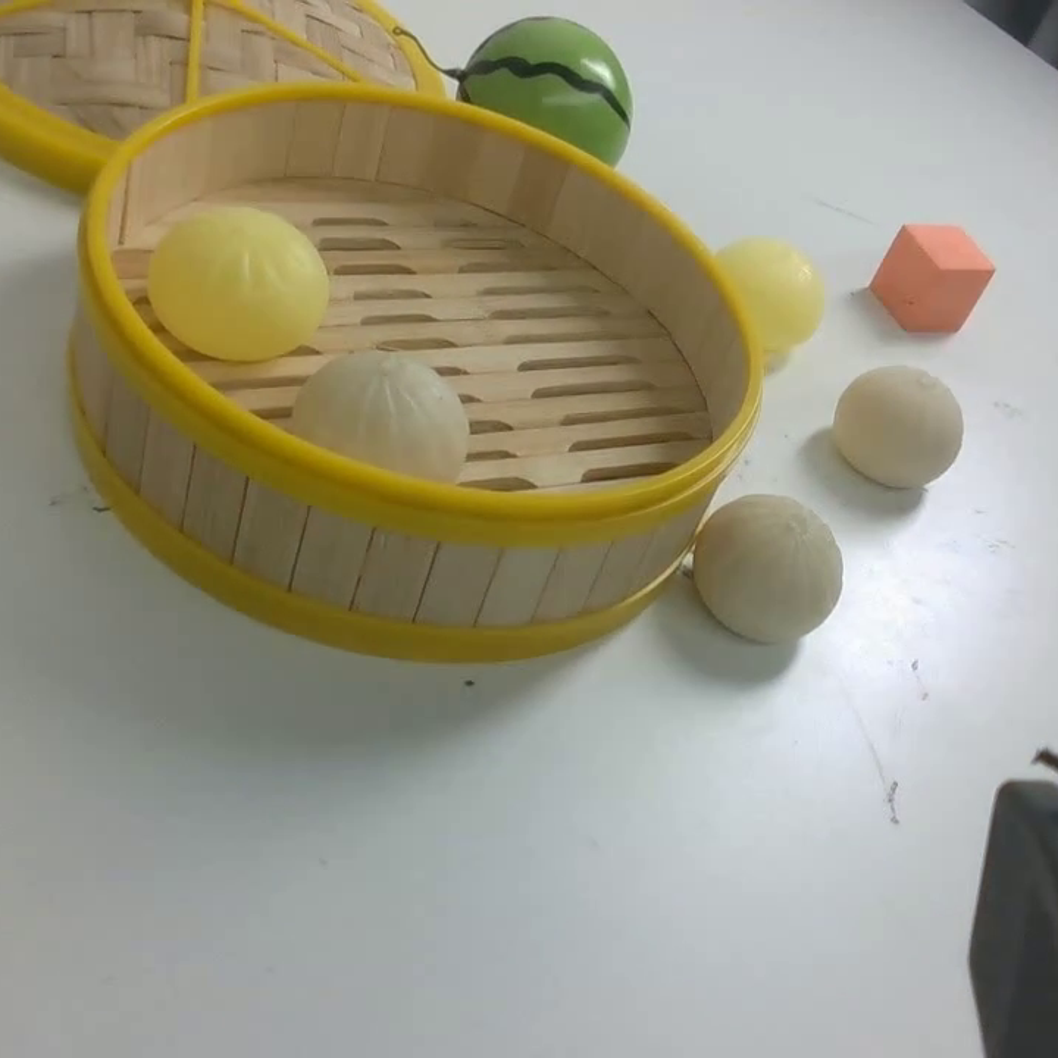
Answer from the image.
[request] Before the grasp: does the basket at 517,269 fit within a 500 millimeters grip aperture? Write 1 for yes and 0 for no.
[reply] 1
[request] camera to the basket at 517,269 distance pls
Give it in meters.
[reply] Its depth is about 0.508 meters.
